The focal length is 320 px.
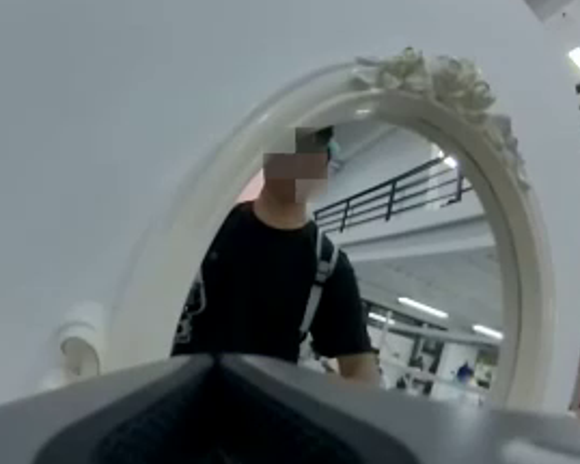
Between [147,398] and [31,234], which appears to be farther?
[31,234]

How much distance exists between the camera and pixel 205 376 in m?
0.10

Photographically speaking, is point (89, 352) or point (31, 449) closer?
point (31, 449)

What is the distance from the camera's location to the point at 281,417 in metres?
0.08

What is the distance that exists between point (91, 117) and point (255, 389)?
0.861 feet

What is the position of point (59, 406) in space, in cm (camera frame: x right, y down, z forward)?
(-5.4, 4.6, 6.4)

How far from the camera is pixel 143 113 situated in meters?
0.25

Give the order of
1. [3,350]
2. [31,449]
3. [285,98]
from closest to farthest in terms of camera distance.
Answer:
[31,449]
[3,350]
[285,98]

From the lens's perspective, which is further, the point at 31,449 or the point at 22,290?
the point at 22,290

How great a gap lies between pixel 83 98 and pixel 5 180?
0.10m

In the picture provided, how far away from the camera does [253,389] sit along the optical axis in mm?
95

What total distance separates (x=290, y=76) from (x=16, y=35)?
0.30m

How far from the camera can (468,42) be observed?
0.49 metres

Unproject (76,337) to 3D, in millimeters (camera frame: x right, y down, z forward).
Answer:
(-156, 86, 208)

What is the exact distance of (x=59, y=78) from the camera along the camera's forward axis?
230mm

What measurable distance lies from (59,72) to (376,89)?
1.087 ft

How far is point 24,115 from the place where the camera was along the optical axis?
0.714 ft

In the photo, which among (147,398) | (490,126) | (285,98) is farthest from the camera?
(490,126)

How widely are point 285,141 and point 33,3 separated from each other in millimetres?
319

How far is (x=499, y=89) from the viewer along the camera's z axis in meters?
0.50

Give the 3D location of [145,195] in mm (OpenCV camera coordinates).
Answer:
(-119, -30, 251)

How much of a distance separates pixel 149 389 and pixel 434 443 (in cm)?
7.1

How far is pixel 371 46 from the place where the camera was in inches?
14.48
